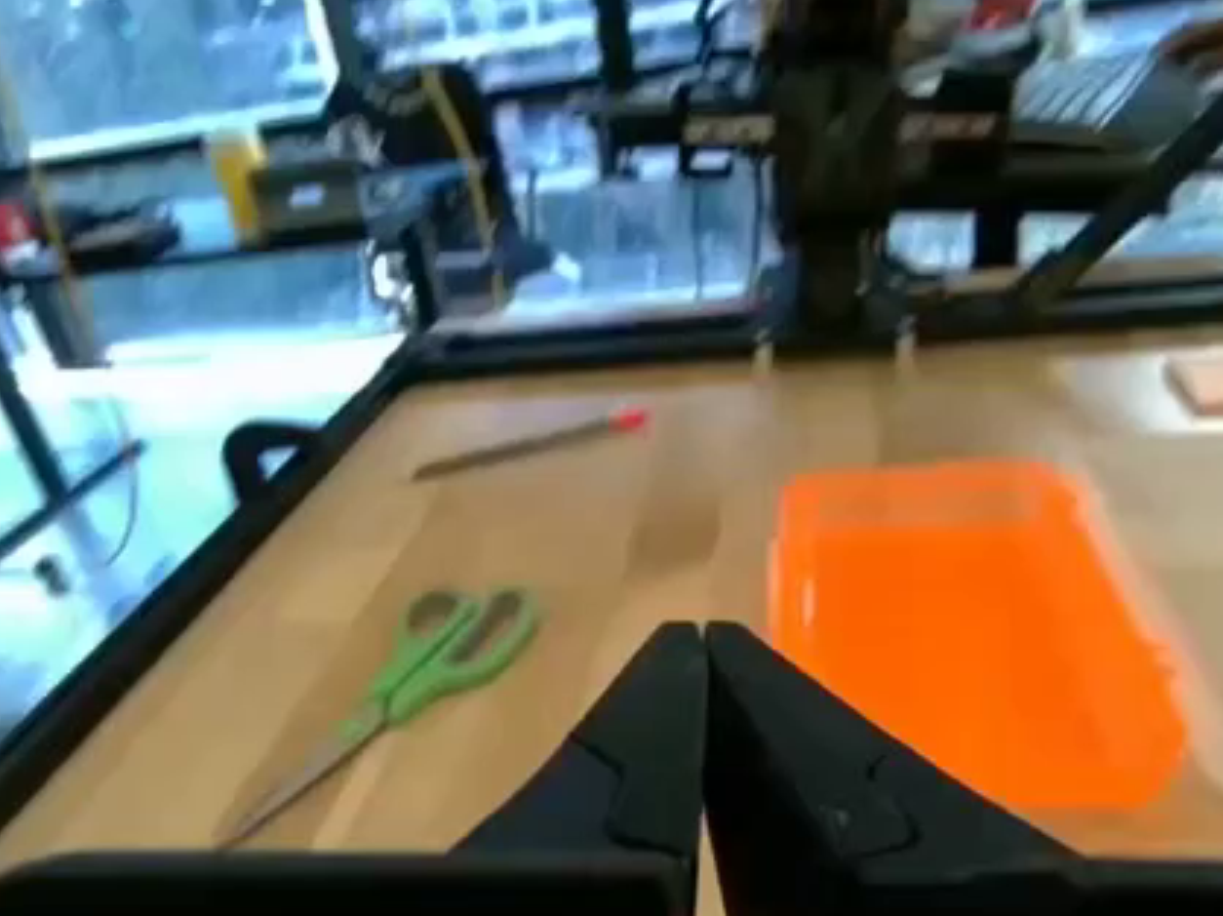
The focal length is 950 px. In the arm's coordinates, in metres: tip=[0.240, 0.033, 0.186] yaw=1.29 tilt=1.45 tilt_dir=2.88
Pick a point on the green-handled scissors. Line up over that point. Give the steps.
Green-handled scissors: pixel (463, 639)
Spot straight below the gripper: below the image
Error right in the image ≈ -0.113 m
Error up in the image ≈ 0.304 m
Image right, in the arm's axes = (cos(yaw), sin(yaw)) = (cos(1.29), sin(1.29)) = (0.277, 0.961)
Image up, in the arm's axes = (-sin(yaw), cos(yaw)) = (-0.961, 0.277)
Move = error right × image right + error up × image up = -0.113 × (0.277, 0.961) + 0.304 × (-0.961, 0.277) = (-0.323, -0.024) m
Goal = tip + move = (0.240, 0.033) + (-0.323, -0.024) = (-0.083, 0.009) m
Distance to move = √((-0.323)² + (-0.024)²) = 0.324 m
Already lined up (within 0.02 m)? 0.324 ≥ 0.02, so no
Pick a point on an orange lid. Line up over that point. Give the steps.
Orange lid: pixel (949, 604)
Spot straight below the gripper: below the image
Error right in the image ≈ 0.120 m
Error up in the image ≈ 0.280 m
Image right, in the arm's axes = (cos(yaw), sin(yaw)) = (cos(1.29), sin(1.29)) = (0.277, 0.961)
Image up, in the arm's axes = (-sin(yaw), cos(yaw)) = (-0.961, 0.277)
Move = error right × image right + error up × image up = 0.120 × (0.277, 0.961) + 0.280 × (-0.961, 0.277) = (-0.236, 0.193) m
Goal = tip + move = (0.240, 0.033) + (-0.236, 0.193) = (0.004, 0.226) m
Distance to move = √((-0.236)² + 0.193²) = 0.305 m
Already lined up (within 0.02 m)? 0.305 ≥ 0.02, so no
